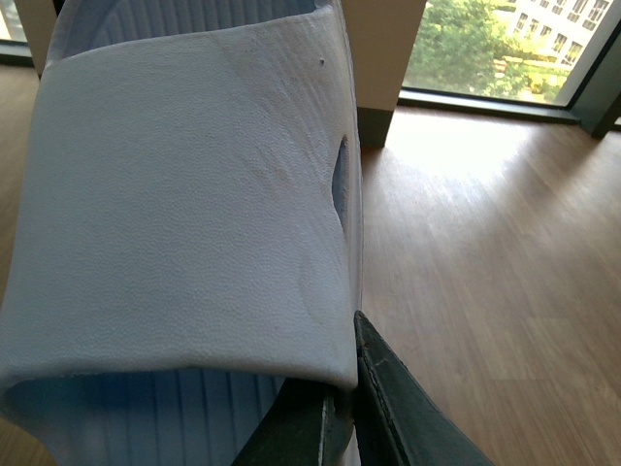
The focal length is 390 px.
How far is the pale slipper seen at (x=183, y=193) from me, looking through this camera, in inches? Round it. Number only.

3

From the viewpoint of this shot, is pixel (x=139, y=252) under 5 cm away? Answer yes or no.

No

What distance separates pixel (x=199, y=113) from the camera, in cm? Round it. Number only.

8

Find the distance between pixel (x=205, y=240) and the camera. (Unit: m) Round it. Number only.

0.07

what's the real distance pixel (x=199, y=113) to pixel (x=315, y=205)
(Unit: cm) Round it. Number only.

3

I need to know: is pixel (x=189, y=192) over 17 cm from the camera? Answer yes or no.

No

